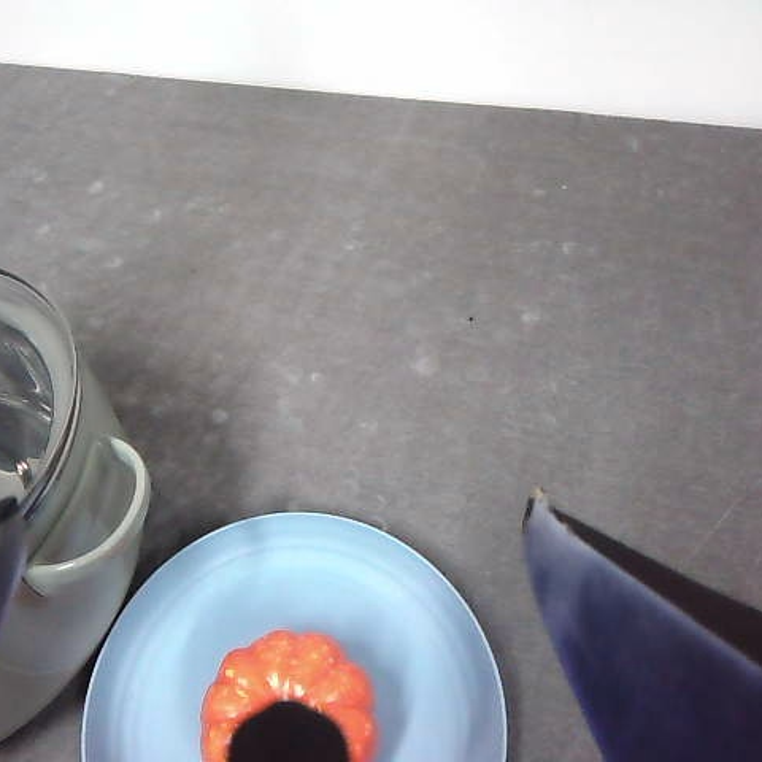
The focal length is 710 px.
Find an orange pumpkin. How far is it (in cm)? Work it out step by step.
Pixel: (286, 665)
Edges: (205, 696), (372, 696)
Span in the image = 372 - 205 = 167 px
Physical span ≈ 7.3 cm
Depth = focal length × physical span / span in the image = 710 × 7.3 / 167 = 31.0 cm
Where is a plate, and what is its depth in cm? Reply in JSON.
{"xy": [304, 572], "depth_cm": 40.1}
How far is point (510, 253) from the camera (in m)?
0.55
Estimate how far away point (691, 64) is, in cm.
60.3
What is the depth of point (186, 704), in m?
0.37
